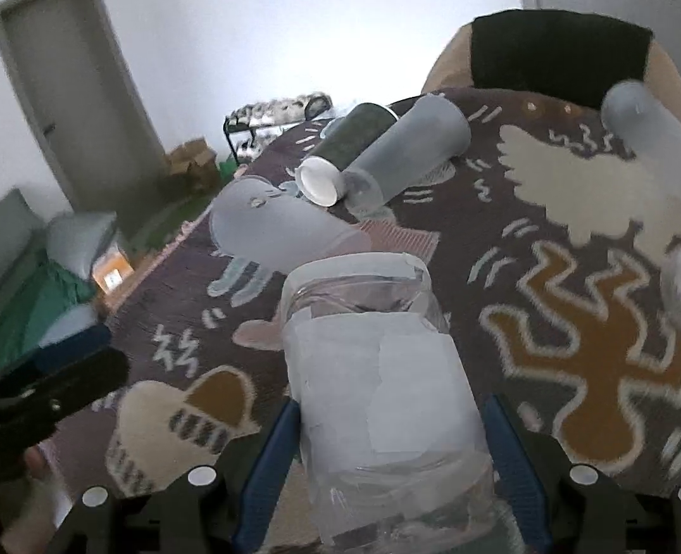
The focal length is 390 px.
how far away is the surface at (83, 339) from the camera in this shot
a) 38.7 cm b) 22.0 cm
b) 22.0 cm
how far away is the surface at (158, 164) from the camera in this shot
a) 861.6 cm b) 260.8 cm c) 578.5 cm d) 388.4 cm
b) 260.8 cm
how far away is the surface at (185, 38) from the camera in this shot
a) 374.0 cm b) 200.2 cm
b) 200.2 cm
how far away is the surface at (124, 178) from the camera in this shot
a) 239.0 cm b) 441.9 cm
a) 239.0 cm
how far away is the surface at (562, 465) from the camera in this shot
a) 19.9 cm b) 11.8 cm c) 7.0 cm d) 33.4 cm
c) 7.0 cm
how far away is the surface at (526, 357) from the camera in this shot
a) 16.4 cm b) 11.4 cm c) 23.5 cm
c) 23.5 cm
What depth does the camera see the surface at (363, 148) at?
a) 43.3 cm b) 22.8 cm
a) 43.3 cm
